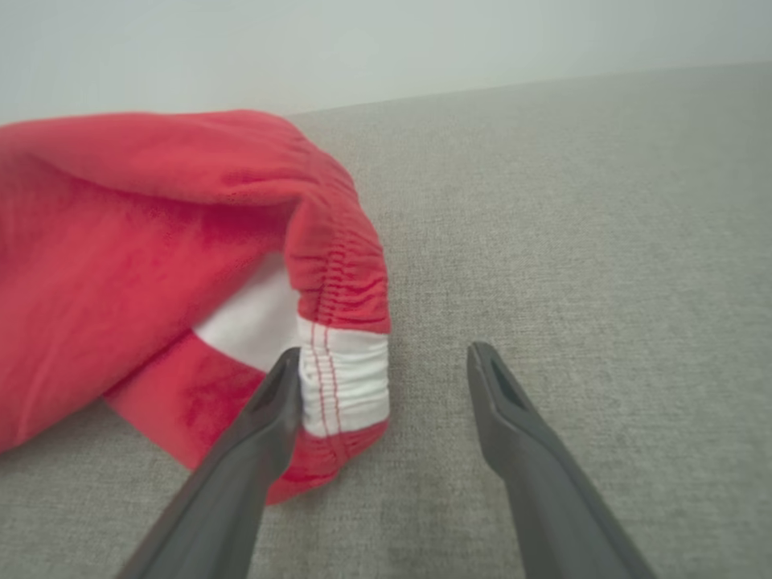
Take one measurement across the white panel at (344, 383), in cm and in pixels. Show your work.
True span ≈ 2.5 cm
Edges: (343, 329), (345, 432)
Span in the image = sqrt((345 - 343)^2 + (432 - 329)^2) = 103 px
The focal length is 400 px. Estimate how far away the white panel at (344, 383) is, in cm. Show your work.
Distance = focal length * true span / span in the image = 400 * 2.5 / 103 = 9.7 cm
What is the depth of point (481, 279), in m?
0.151
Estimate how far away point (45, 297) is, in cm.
11.1
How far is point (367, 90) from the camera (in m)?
0.505
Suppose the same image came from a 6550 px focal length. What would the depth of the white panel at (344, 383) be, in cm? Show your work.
Distance = focal length * true span / span in the image = 6550 * 2.5 / 103 = 159.0 cm
